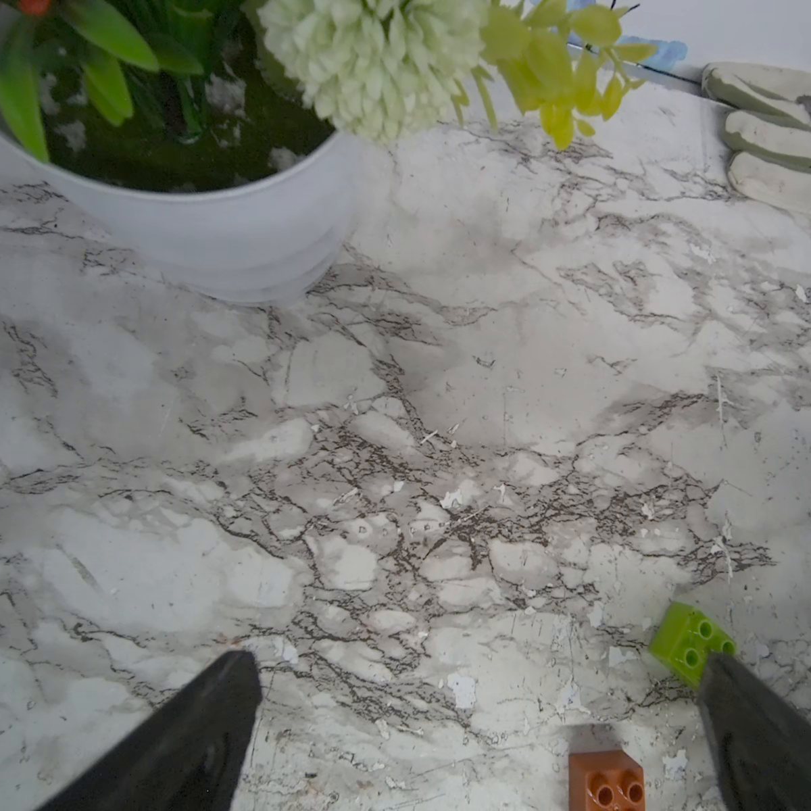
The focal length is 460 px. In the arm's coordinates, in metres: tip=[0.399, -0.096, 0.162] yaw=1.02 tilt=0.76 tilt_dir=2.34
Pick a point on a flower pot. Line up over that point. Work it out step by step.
Flower pot: at (246, 243)
Spot straight below the gripper: (405, 596)
Gap right in the picture ≈ -0.070 m
Gap up in the picture ≈ 0.121 m
Picture right, in the arm's axes = (cos(yaw), sin(yaw)) = (cos(1.02), sin(1.02)) = (0.523, 0.852)
Picture up, in the arm's axes = (-sin(yaw), cos(yaw)) = (-0.852, 0.523)
Move = gap right * picture right + gap up * picture up = -0.070 * (0.523, 0.852) + 0.121 * (-0.852, 0.523) = (-0.140, 0.004) m
New position = tip + move = (0.399, -0.096) + (-0.140, 0.004) = (0.259, -0.092) m
Length of the move = sqrt((-0.140)^2 + 0.004^2) = 0.140 m
Lined up before the move (within 0.02 m)? 0.140 >= 0.02, so no
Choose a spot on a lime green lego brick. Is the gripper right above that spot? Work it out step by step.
Lime green lego brick: at (688, 637)
Spot straight below the gripper: (405, 596)
Gap right in the picture ≈ 0.149 m
Gap up in the picture ≈ -0.021 m
Picture right, in the arm's axes = (cos(yaw), sin(yaw)) = (cos(1.02), sin(1.02)) = (0.523, 0.852)
Picture up, in the arm's axes = (-sin(yaw), cos(yaw)) = (-0.852, 0.523)
Move = gap right * picture right + gap up * picture up = 0.149 * (0.523, 0.852) + (-0.021) * (-0.852, 0.523) = (0.096, 0.116) m
New position = tip + move = (0.399, -0.096) + (0.096, 0.116) = (0.495, 0.020) m
Length of the move = sqrt(0.096^2 + 0.116^2) = 0.151 m
Lined up (within 0.02 m)? 0.151 >= 0.02, so no
